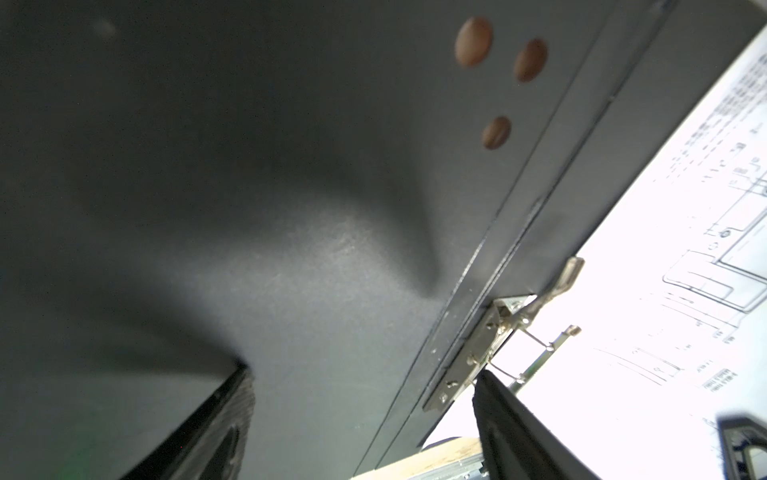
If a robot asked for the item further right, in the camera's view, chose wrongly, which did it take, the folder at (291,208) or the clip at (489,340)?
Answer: the folder
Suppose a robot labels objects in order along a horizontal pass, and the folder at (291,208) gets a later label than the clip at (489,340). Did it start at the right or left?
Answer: right
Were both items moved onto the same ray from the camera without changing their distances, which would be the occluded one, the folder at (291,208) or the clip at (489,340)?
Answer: the clip
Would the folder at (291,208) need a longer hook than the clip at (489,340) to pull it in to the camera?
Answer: no
